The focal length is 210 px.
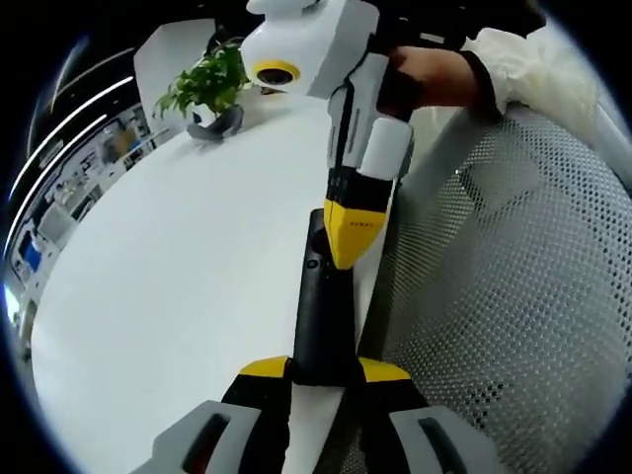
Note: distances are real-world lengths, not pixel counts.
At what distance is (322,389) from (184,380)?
0.111 metres

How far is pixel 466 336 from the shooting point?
9.1cm

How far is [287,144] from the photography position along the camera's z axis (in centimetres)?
36.4

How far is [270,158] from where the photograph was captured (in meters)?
0.329

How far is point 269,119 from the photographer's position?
545 millimetres

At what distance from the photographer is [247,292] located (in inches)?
6.44

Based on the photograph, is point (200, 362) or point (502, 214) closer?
point (502, 214)

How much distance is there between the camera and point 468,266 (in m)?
0.112

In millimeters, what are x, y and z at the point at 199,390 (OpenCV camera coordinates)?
(-95, 102, 110)

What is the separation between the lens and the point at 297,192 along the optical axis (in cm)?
25.0

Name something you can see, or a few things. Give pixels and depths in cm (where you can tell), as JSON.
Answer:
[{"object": "white table", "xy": [178, 266], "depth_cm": 18.8}, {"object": "remote control", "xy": [321, 315], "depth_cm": 12.3}, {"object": "mesh chair", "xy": [505, 295]}]

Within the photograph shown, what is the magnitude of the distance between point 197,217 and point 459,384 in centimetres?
31.3

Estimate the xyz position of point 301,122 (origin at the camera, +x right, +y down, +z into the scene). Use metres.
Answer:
(-0.066, -0.346, 0.471)

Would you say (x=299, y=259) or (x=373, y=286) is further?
(x=299, y=259)

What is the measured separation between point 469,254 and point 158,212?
0.418 meters

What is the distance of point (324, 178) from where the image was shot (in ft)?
0.875

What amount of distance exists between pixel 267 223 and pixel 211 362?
0.149 metres

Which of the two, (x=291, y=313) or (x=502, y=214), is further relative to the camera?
(x=291, y=313)
